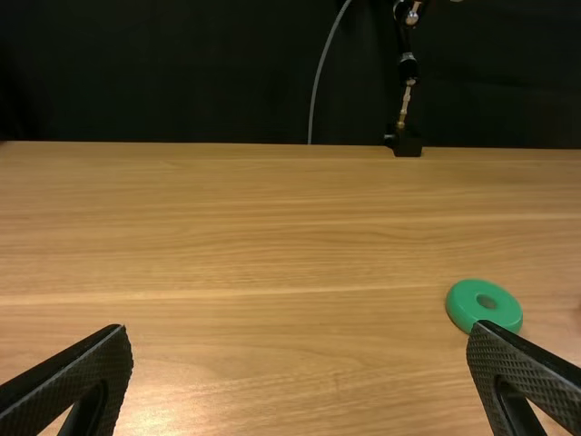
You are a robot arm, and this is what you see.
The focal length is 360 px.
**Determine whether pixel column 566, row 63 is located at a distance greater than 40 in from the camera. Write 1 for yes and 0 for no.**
0

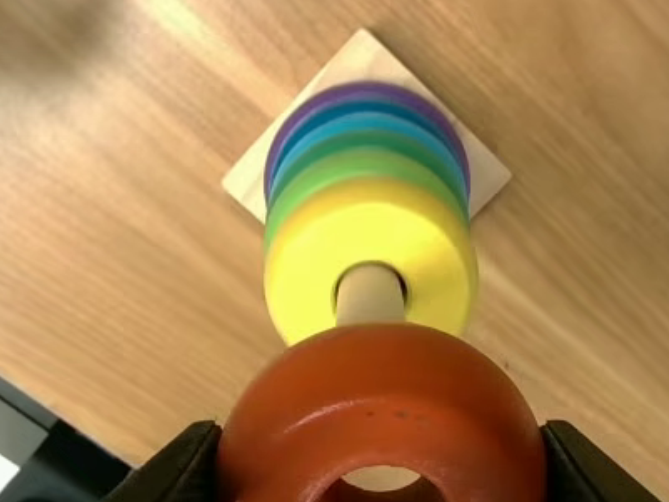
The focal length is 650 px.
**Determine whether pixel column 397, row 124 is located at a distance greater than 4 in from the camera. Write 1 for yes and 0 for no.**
1

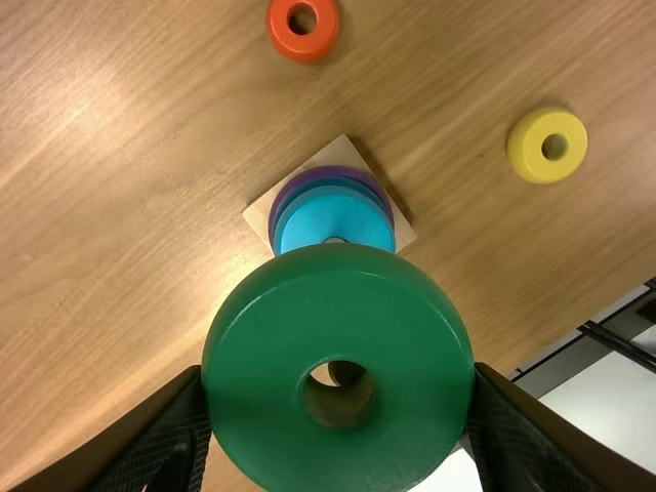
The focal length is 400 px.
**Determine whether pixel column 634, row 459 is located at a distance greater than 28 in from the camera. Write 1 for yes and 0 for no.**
0

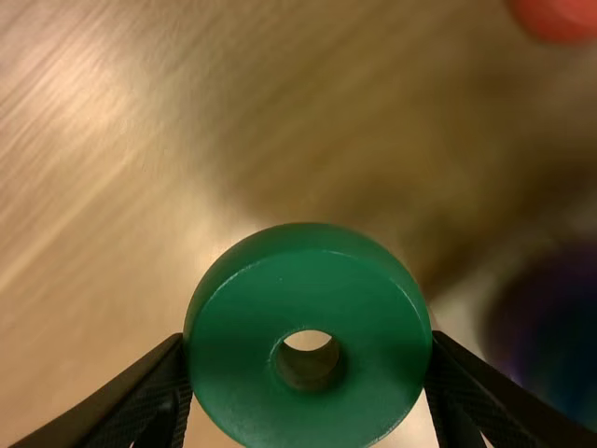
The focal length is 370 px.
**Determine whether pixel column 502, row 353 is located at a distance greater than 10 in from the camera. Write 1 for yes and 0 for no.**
0

